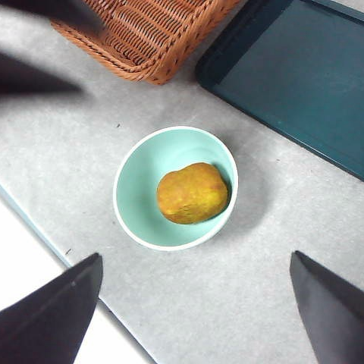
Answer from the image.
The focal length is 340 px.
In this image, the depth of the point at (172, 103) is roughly 0.410 metres.
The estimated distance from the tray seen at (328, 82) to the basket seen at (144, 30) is 0.243 metres.
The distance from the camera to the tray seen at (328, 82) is 0.355 metres.
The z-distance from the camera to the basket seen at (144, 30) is 0.452 metres.
